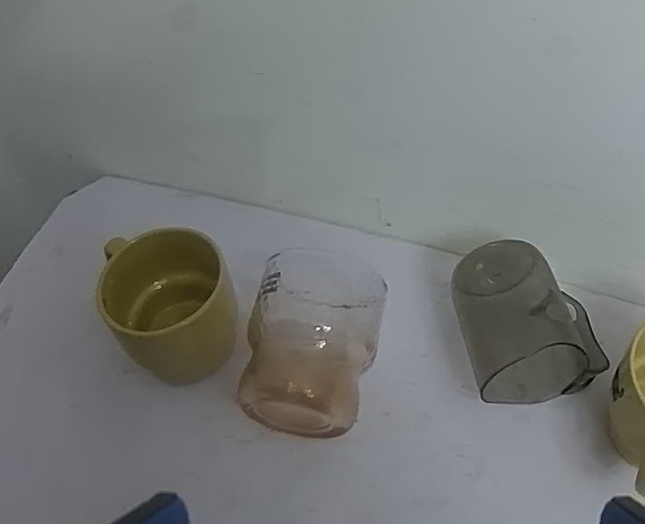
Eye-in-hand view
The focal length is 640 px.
lens-to-pixel (512, 79) distance - 32.7 cm
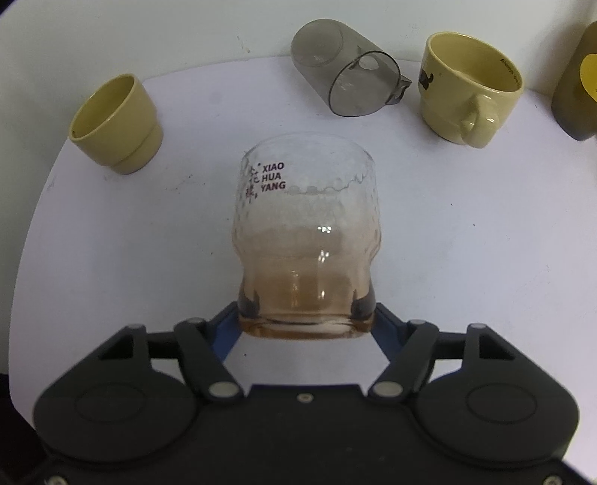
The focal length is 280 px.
lens-to-pixel (442, 131) distance - 19.7 cm
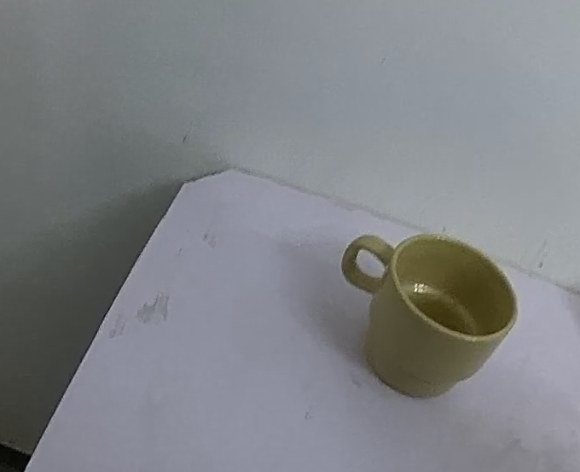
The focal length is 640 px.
lens-to-pixel (449, 78) distance - 43.3 cm
